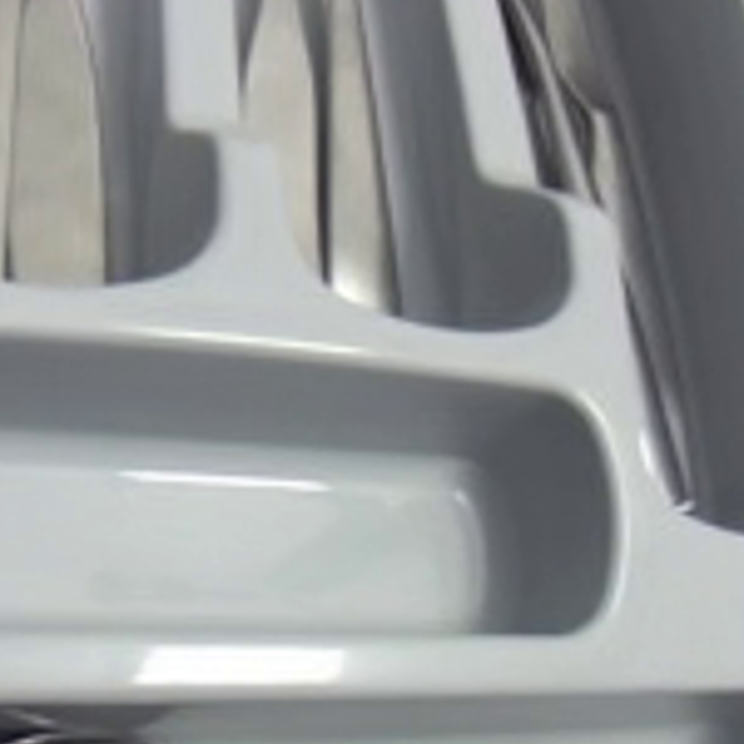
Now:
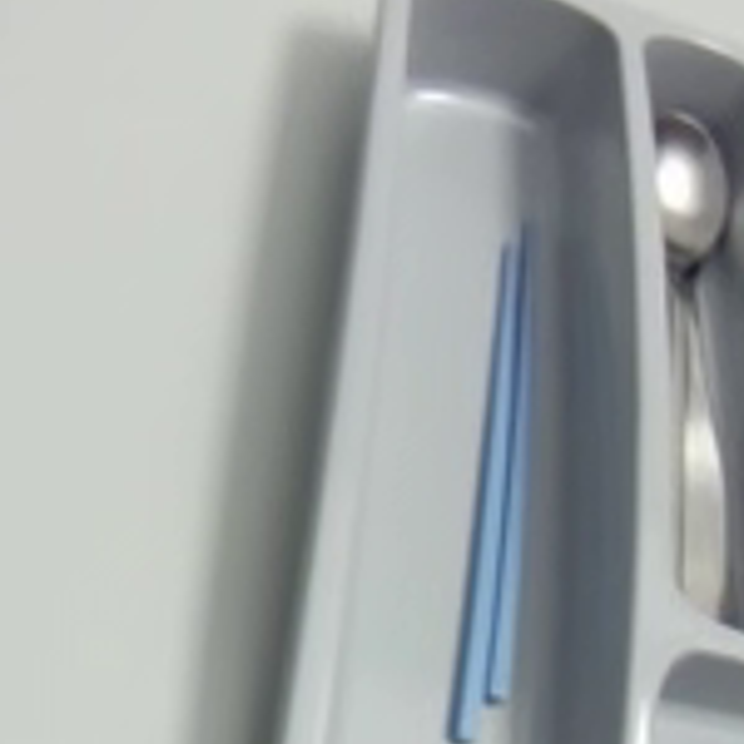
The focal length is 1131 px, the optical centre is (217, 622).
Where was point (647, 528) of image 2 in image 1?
out of view
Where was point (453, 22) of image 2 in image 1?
out of view
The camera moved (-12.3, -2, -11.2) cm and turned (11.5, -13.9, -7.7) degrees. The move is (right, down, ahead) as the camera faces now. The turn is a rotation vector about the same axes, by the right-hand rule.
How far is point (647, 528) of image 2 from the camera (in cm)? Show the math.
Same point in image 1: out of view, so can't triangulate
Depth by eye ≈ 27.7 cm
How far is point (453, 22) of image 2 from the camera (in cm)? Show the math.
Same point in image 1: out of view, so can't triangulate
Depth by eye ≈ 35.4 cm
